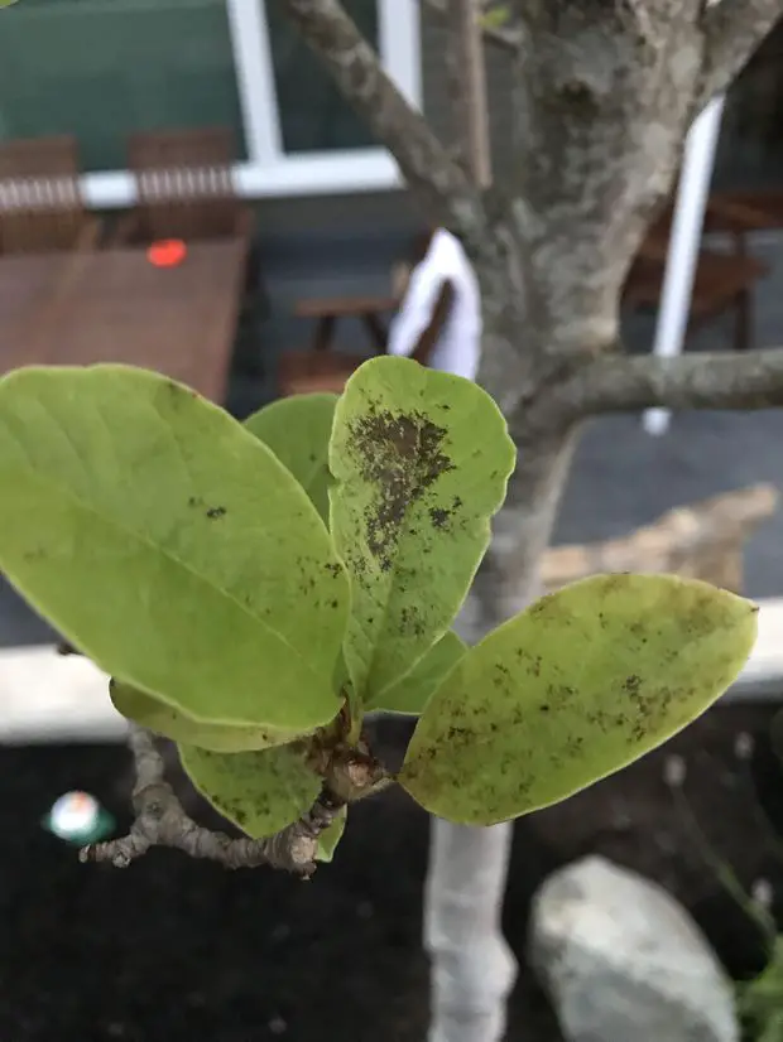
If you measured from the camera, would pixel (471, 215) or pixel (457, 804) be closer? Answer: pixel (457, 804)
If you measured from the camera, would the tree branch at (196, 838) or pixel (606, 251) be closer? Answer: the tree branch at (196, 838)
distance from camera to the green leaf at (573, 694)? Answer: 32.3cm
